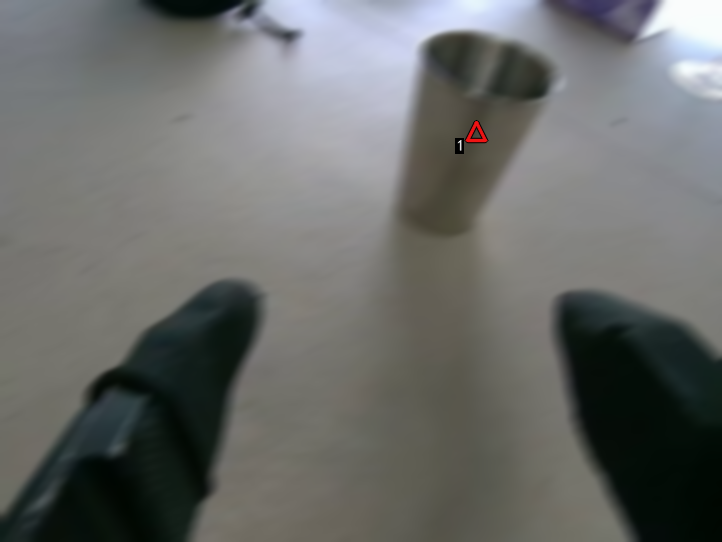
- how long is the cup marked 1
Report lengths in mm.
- 91 mm.
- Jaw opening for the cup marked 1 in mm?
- 51 mm.
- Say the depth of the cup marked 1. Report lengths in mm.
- 184 mm.
